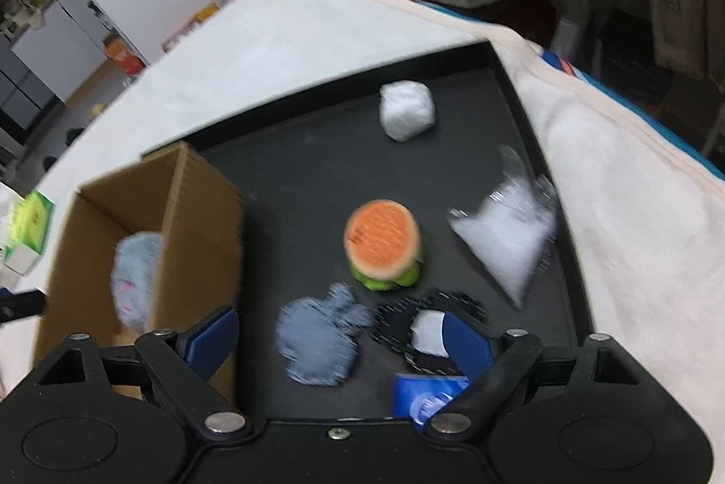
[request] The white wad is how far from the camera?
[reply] roughly 0.305 metres
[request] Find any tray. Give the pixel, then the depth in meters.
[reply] <308, 168>, 0.350 metres
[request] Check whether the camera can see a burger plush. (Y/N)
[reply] Y
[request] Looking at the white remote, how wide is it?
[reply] not found
